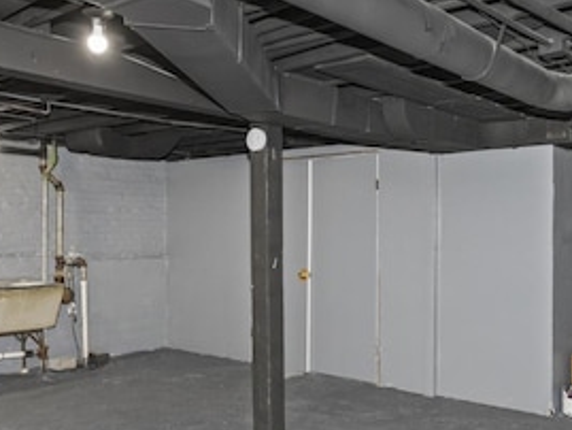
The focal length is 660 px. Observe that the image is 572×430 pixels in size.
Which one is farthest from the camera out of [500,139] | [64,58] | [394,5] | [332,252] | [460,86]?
[332,252]

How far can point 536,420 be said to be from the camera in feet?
15.1

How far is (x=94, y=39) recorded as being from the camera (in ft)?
9.01

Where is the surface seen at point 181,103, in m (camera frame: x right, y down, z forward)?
(-0.56, -0.60, 3.69)

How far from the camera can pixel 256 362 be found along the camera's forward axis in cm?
394

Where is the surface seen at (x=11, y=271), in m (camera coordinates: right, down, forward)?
(-2.68, 0.57, 6.56)

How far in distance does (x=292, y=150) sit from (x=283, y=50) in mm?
3217

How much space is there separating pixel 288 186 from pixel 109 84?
335 centimetres

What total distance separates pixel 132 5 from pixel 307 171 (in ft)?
14.0

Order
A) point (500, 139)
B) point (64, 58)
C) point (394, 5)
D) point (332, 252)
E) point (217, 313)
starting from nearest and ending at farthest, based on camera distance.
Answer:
point (394, 5)
point (64, 58)
point (500, 139)
point (332, 252)
point (217, 313)

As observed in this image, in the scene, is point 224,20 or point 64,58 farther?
point 64,58

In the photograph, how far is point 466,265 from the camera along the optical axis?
5234 millimetres

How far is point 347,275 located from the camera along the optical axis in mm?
5975

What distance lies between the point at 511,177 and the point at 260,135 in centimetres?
218

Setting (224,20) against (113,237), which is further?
(113,237)

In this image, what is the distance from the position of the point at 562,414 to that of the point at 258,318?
249 cm

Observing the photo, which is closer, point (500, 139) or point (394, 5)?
point (394, 5)

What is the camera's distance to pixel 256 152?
157 inches

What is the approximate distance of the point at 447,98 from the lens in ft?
14.0

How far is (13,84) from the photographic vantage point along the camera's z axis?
4.19m

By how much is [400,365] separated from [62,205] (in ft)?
12.5

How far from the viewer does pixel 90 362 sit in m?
6.67

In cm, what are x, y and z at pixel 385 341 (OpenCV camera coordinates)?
(87, 111, 568)
